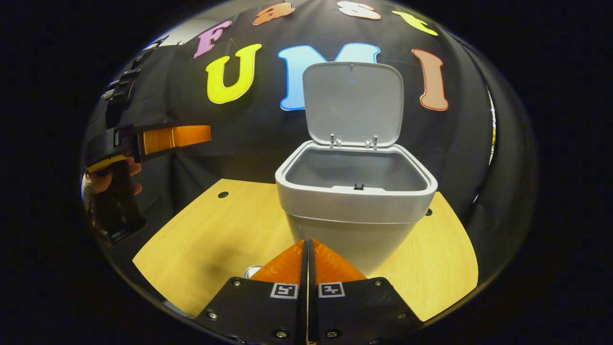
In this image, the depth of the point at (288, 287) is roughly 0.07 m.
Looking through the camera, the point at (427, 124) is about 0.39 m away.
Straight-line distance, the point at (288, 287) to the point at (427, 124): 0.63 m.
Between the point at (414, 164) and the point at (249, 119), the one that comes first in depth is the point at (414, 164).
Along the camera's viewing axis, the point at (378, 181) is 0.35 m out.
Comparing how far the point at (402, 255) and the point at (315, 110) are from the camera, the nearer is the point at (315, 110).
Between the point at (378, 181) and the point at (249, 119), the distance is 0.52 m.
